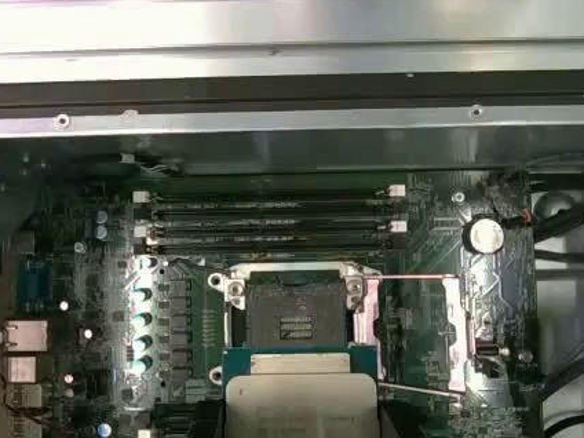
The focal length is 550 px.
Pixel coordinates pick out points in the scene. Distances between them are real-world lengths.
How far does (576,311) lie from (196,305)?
0.765 ft

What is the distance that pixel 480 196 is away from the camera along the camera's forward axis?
33.3 centimetres

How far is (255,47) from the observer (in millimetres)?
362

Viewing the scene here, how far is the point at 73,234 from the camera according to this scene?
32.6 cm

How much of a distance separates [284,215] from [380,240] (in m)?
0.06

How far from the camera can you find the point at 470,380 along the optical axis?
12.79 inches

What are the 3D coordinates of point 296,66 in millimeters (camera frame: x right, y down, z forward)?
(3, -101, 362)

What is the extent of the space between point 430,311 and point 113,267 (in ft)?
0.63

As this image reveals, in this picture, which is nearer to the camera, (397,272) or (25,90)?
(25,90)

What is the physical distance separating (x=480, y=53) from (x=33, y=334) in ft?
1.06

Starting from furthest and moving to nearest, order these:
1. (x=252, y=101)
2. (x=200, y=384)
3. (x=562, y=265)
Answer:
(x=562, y=265), (x=200, y=384), (x=252, y=101)

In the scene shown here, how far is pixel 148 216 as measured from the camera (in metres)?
0.31

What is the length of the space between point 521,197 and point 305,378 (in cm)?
23.0

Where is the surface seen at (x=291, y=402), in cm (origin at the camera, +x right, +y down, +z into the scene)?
(0.0, 5.1, 15.4)

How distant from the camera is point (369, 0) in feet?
1.20

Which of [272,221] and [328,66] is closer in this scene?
[272,221]

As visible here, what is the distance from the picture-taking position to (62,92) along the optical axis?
0.18 metres

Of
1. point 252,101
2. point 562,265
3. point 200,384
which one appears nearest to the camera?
point 252,101

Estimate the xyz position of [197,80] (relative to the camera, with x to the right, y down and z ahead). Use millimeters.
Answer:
(-32, -47, 182)

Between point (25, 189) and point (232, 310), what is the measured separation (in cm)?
13.2

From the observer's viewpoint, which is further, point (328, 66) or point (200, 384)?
point (328, 66)

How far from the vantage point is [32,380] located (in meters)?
0.29

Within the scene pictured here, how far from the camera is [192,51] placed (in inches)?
14.20
